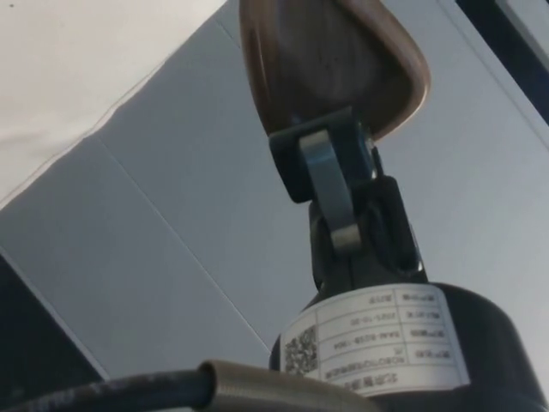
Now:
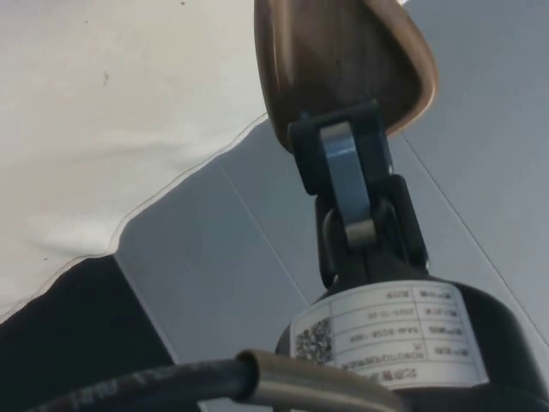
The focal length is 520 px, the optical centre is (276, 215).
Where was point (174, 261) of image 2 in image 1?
[62, 241]
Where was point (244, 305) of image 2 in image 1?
[143, 275]
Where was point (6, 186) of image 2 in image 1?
out of view
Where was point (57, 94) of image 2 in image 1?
out of view
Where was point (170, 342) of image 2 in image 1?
[69, 322]
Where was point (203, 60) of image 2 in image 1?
[48, 52]
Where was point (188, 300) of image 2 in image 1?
[83, 279]
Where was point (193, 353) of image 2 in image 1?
[95, 329]
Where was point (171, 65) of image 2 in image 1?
[14, 61]
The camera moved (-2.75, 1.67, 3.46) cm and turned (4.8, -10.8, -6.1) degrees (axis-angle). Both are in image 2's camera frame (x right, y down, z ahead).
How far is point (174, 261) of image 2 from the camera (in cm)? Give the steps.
Match in image 1: (62, 241)
Lens distortion: small
With the camera's turn undone = (62, 241) rotated by (-4.8, 10.8, 6.1) degrees = (165, 266)
Parallax in x = 165 - 174 = -9 px, too small to triangulate
Estimated depth ~ 143.0 cm
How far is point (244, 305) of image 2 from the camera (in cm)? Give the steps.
Match in image 1: (143, 275)
Lens distortion: small
With the camera's turn undone = (143, 275) rotated by (-4.8, 10.8, 6.1) degrees = (235, 308)
Parallax in x = 235 - 244 = -9 px, too small to triangulate
Estimated depth ~ 137.8 cm
